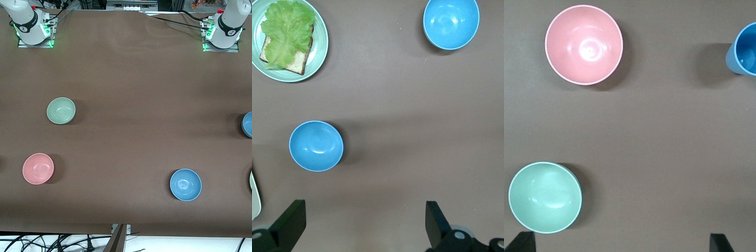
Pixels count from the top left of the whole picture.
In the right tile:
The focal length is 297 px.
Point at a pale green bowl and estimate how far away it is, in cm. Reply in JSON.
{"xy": [544, 197], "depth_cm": 58.0}
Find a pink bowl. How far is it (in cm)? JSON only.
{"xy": [584, 44], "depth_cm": 55.0}
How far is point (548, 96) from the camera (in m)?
0.571
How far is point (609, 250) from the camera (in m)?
0.597
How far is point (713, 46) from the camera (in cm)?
55.5
